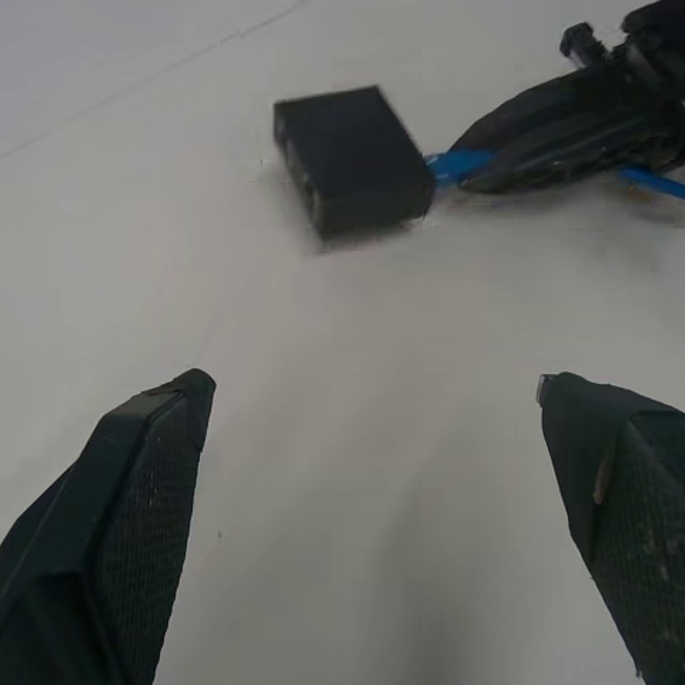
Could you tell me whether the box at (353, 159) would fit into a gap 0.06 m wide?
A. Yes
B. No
A.
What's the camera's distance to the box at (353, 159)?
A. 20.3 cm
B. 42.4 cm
A.
